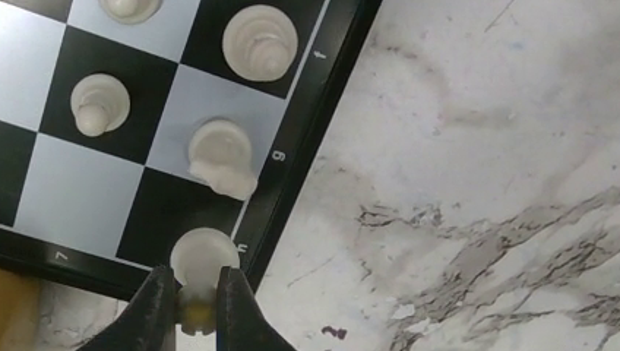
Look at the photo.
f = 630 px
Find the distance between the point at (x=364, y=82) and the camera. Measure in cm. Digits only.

20.1

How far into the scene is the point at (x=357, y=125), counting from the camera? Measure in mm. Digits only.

206

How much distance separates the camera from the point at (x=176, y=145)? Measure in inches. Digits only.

7.1

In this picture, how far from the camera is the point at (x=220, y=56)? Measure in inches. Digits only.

6.8

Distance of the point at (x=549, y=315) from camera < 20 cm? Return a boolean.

False

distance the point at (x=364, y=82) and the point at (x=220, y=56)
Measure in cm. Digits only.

5.0

